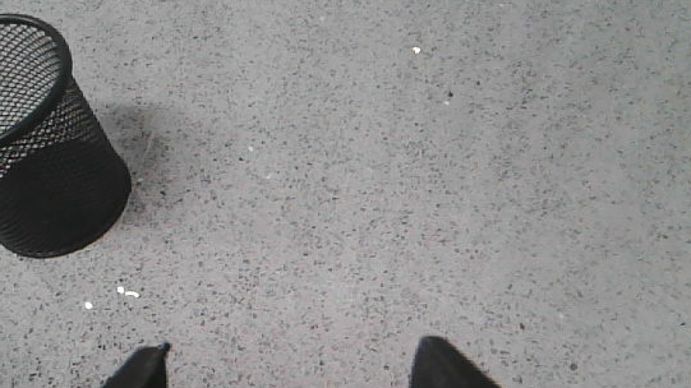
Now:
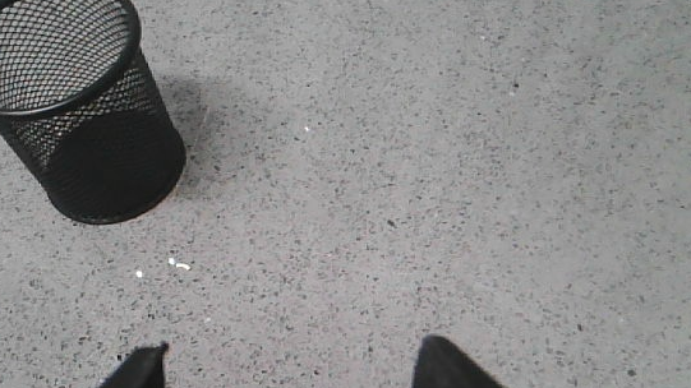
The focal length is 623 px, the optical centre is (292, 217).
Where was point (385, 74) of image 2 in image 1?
[324, 91]
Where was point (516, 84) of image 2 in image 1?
[450, 93]
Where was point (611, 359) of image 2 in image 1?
[553, 355]
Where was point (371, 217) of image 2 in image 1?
[317, 232]
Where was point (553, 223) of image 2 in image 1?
[491, 226]
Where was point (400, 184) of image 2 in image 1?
[344, 197]
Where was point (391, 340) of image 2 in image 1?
[341, 352]
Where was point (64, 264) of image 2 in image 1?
[11, 301]
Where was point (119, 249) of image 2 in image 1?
[67, 281]
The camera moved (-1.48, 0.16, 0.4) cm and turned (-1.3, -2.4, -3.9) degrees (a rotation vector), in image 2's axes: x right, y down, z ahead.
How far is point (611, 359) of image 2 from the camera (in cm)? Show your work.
Same point in image 1: (553, 355)
Lens distortion: small
Without the rotation = (553, 355) rotated by (1.3, 2.4, 3.9) degrees = (573, 361)
Disparity in x = 573 - 611 = -38 px
Pixels from centre = 573 - 292 = 281 px
Depth = (focal length * move right - pixels from centre * move ahead) / disparity = (623 * (-1.48) - 281 * 0.4) / (-38) = (-922.04 - 112.4) / (-38) = -1034.44 / (-38) = 27.2 cm
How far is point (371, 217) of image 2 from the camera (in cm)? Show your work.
Same point in image 1: (317, 232)
Lens distortion: small
Without the rotation = (317, 232) rotated by (1.3, 2.4, 3.9) degrees = (343, 220)
Disparity in x = 343 - 371 = -28 px
Pixels from centre = 343 - 292 = 51 px
Depth = (focal length * move right - pixels from centre * move ahead) / disparity = (623 * (-1.48) - 51 * 0.4) / (-28) = (-922.04 - 20.4) / (-28) = -942.44 / (-28) = 33.7 cm
